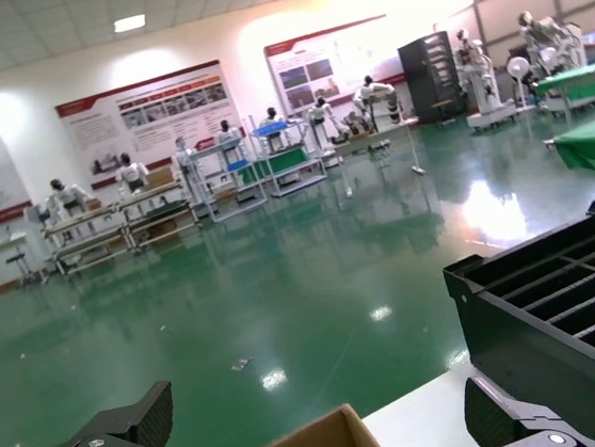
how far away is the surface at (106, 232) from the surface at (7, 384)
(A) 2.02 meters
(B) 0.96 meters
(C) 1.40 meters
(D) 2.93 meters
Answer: (D) 2.93 meters
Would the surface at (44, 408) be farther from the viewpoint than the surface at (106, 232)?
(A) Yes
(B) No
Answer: (B) No
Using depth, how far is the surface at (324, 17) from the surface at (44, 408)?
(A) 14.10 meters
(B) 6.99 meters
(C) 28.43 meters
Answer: (B) 6.99 meters
